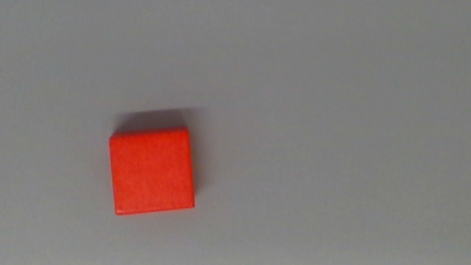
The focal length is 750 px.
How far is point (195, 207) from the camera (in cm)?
44.0
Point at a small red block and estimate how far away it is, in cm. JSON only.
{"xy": [152, 170], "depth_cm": 41.7}
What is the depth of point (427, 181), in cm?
44.4
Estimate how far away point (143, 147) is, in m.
0.417
